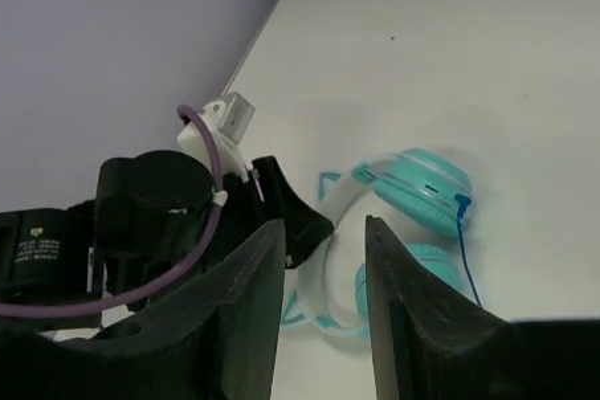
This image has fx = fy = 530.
**Please work out how wide the turquoise ear cup at column 421, row 183 is. I need it in mm.**
63mm

**How far off is the turquoise ear cup at column 421, row 183 from whoever took this picture (mm)?**
413mm

